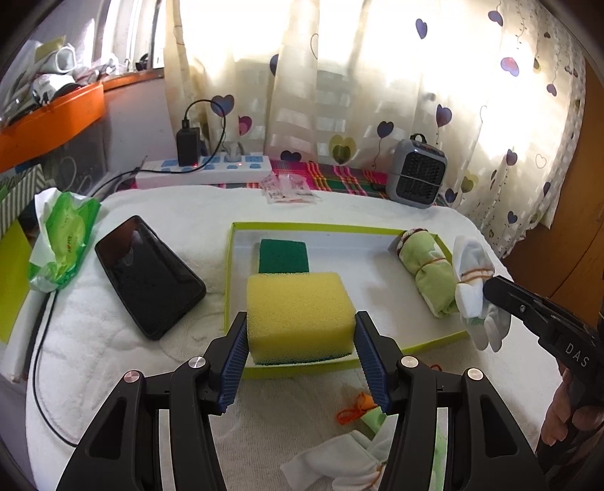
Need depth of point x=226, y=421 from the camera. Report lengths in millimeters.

134 millimeters

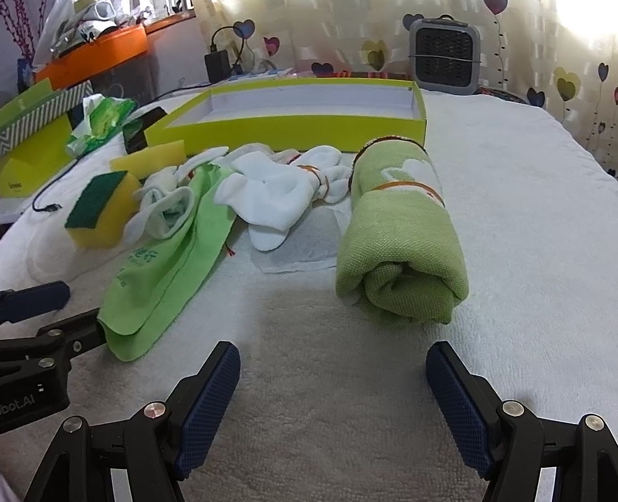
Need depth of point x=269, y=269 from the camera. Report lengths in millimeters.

163 millimeters

